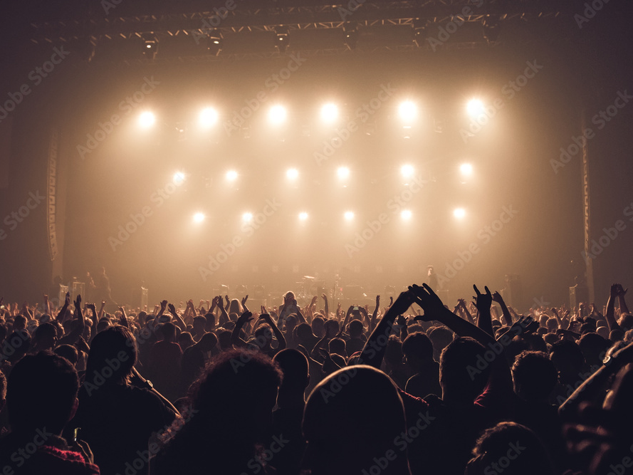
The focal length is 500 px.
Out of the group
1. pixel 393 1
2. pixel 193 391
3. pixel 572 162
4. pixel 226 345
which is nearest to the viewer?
pixel 193 391

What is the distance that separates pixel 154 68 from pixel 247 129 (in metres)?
4.38

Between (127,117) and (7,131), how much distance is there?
13.9ft

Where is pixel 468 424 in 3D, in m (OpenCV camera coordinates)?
(0.68, 0.84, 2.27)

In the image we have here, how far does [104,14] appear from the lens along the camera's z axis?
15545 mm

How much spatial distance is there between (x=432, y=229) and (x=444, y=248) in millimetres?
1070

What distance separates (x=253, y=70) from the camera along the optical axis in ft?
63.5

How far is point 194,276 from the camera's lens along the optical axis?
78.5 ft

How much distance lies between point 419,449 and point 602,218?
16.5 m

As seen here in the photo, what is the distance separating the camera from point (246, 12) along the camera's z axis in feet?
51.8

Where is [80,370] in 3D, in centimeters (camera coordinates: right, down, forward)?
(-201, 114, 426)

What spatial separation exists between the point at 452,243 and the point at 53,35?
17892mm

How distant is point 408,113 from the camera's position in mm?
20007

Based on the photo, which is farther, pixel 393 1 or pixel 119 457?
pixel 393 1

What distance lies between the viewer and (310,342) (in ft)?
17.8

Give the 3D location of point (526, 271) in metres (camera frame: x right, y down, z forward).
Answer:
(8.24, 1.34, 19.98)

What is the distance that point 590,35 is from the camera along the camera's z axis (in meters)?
16.3

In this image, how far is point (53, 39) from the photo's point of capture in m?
16.5

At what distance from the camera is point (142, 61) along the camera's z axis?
1940 centimetres

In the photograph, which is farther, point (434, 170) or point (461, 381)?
point (434, 170)

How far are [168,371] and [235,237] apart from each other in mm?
20993

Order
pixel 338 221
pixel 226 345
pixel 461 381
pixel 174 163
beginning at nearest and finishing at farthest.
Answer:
pixel 461 381 → pixel 226 345 → pixel 174 163 → pixel 338 221

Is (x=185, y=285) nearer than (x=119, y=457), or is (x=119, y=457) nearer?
(x=119, y=457)
